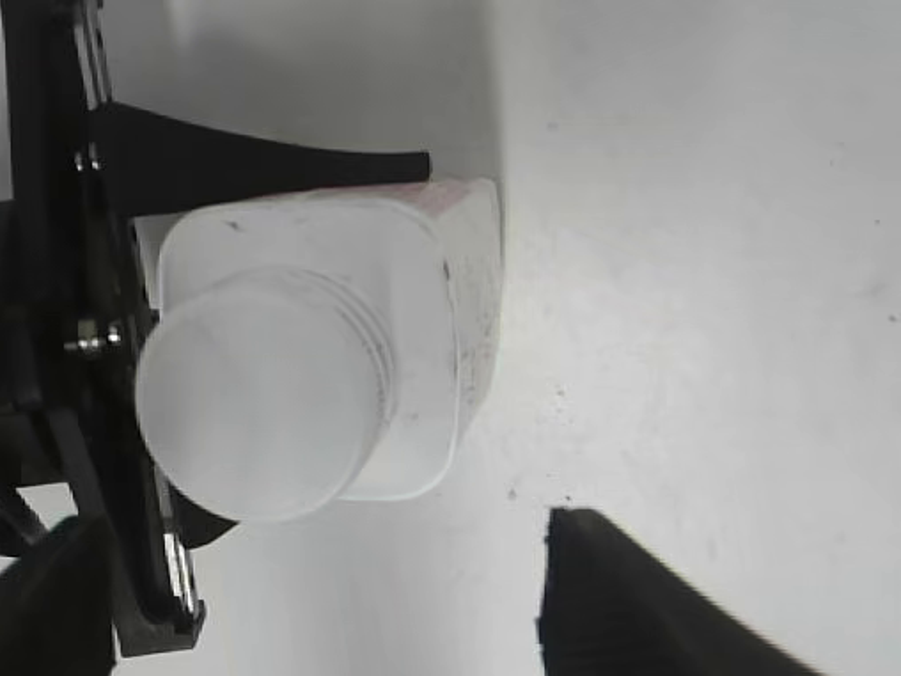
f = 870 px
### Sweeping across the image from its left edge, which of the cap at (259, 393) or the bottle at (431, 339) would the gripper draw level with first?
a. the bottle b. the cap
b. the cap

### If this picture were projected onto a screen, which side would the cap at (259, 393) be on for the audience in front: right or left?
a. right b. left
b. left

